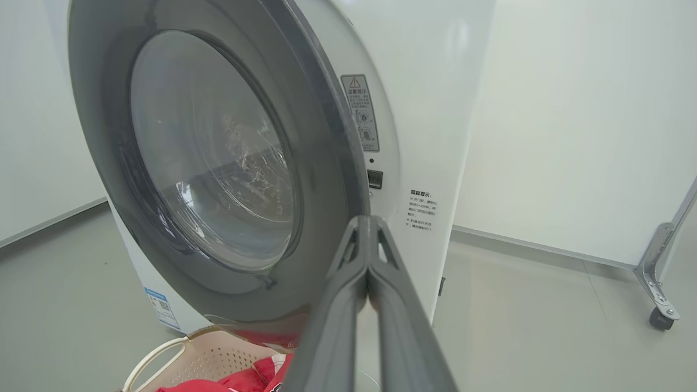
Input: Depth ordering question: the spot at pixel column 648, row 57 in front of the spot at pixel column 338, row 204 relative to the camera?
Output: no
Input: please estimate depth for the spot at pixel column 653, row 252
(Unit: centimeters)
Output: around 75.0 cm
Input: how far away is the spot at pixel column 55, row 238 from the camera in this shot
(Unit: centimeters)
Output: around 94.9 cm
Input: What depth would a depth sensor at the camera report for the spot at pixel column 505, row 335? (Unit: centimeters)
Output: around 66.6 cm
